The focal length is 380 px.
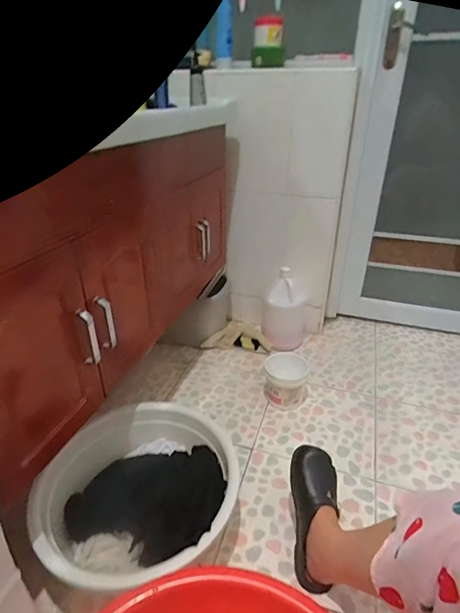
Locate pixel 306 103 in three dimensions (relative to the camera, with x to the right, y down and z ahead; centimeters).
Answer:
(25.4, -66.9, 126.7)

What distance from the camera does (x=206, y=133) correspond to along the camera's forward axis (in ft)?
3.854

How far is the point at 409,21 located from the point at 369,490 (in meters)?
1.338

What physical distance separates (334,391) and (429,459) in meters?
0.302

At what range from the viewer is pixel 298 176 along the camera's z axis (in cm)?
123.4

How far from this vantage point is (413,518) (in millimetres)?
519

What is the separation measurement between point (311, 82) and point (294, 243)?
50.3 centimetres

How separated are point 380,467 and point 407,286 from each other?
67.0cm

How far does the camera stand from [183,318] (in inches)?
55.50

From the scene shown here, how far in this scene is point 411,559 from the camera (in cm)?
47.1

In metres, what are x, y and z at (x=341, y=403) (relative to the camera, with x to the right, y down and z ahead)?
(0.328, 0.284, 1.125)

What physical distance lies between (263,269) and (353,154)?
0.492m

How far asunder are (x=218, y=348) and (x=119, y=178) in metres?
0.648

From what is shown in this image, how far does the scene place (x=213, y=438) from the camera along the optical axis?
33.62 inches

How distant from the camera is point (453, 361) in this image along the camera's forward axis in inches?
49.32

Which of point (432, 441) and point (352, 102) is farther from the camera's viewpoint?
point (352, 102)

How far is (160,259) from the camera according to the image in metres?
1.339

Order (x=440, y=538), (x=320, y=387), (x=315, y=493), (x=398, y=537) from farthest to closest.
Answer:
(x=320, y=387), (x=315, y=493), (x=398, y=537), (x=440, y=538)

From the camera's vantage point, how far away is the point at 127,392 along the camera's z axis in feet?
3.881

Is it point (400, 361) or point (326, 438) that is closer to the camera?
point (326, 438)

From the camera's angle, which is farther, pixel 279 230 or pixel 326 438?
pixel 279 230

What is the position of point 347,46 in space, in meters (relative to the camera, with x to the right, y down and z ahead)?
(0.385, -0.853, 1.256)

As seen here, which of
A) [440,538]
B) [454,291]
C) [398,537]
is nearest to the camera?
[440,538]
